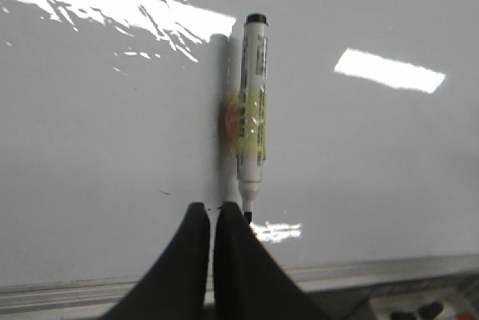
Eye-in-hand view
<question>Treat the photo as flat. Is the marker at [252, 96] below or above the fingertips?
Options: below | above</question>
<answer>above</answer>
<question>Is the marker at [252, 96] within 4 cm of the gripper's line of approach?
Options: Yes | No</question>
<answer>Yes</answer>
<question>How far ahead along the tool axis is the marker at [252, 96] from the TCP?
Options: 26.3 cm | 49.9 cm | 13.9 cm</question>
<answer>13.9 cm</answer>
